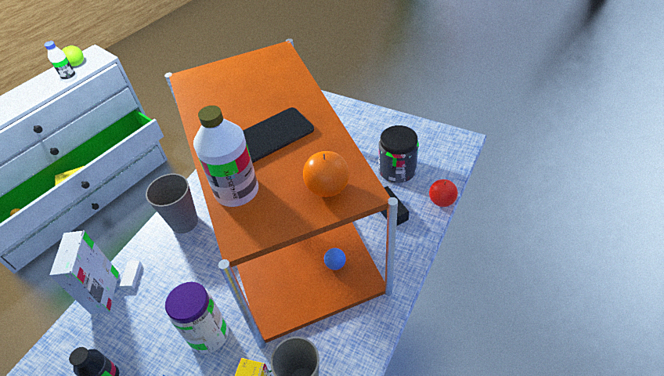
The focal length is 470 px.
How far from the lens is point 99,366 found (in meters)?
0.774

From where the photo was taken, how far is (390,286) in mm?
866

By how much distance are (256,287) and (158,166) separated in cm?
141.1

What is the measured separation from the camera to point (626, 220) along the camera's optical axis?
1.767 meters

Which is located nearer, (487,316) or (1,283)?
(487,316)

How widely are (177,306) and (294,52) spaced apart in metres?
0.536

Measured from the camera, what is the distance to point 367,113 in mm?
1241

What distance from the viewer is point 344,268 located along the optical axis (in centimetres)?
92.5

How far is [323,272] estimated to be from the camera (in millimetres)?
922

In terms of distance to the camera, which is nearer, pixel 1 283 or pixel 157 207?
pixel 157 207

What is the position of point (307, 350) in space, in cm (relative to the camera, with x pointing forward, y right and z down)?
(76.3, -4.0, 26.6)

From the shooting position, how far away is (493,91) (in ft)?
7.568

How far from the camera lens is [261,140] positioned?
2.546 feet

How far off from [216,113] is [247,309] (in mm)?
312

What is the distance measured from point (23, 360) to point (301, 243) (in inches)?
21.97

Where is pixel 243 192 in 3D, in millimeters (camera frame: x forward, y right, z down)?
(684, -129, 6)

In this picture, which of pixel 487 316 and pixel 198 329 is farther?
pixel 487 316
